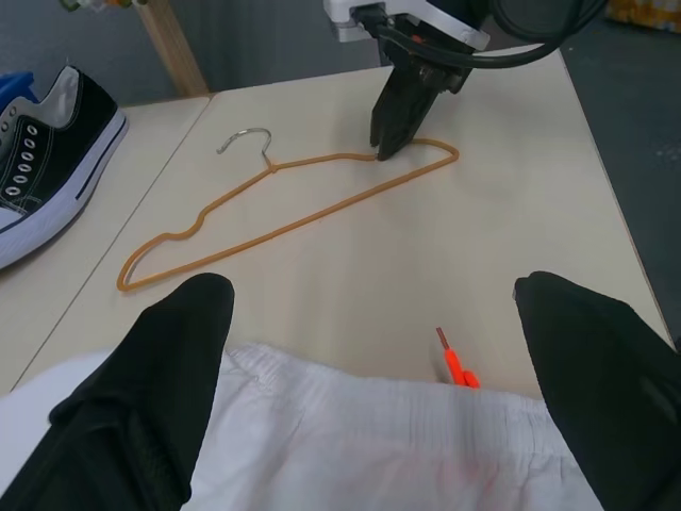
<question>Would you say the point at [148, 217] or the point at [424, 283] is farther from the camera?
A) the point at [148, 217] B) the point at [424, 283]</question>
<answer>A</answer>
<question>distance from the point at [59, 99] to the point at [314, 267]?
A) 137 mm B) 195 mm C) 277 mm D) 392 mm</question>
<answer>D</answer>
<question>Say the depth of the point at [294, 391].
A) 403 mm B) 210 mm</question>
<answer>B</answer>
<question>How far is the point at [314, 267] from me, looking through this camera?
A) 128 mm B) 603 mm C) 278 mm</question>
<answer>C</answer>
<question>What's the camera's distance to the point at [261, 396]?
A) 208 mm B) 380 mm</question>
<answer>A</answer>
